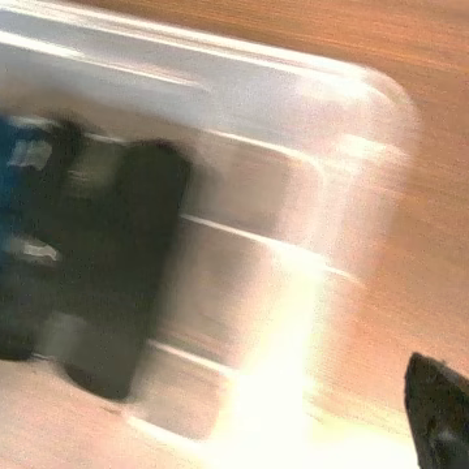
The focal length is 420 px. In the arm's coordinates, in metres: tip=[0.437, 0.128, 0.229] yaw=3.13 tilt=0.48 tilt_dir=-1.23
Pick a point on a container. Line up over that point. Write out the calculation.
Container: pixel (291, 121)
Where the gripper would land: (230, 284)
Gap right in the picture ≈ 0.047 m
Gap up in the picture ≈ 0.124 m
Picture right, in the arm's axes = (cos(yaw), sin(yaw)) = (cos(3.13), sin(3.13)) = (-1.000, 0.012)
Picture up, in the arm's axes = (-sin(yaw), cos(yaw)) = (-0.012, -1.000)
Move = gap right · picture right + gap up · picture up = 0.047 · (-1.000, 0.012) + 0.124 · (-0.012, -1.000) = (-0.048, -0.123) m
New position = tip + move = (0.437, 0.128) + (-0.048, -0.123) = (0.389, 0.005) m
Length of the move = √((-0.048)² + (-0.123)²) = 0.132 m
Already lined up (within 0.02 m)? 0.132 ≥ 0.02, so no
